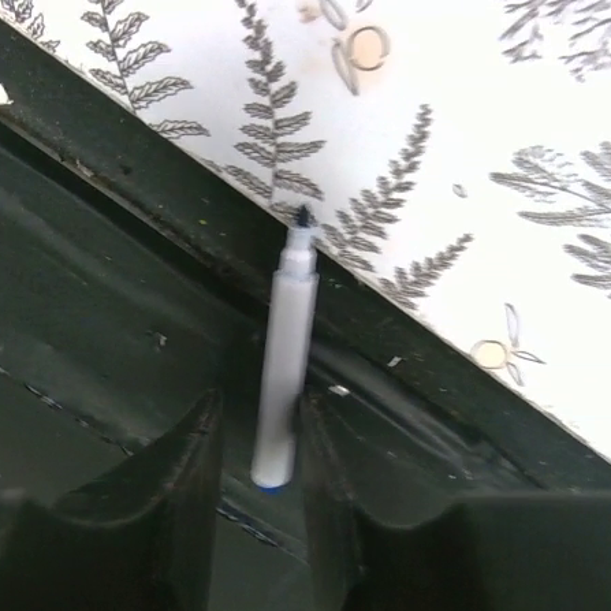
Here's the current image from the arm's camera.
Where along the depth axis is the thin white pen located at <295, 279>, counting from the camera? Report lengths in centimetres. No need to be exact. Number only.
12
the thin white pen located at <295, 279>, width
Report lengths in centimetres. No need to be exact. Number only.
1
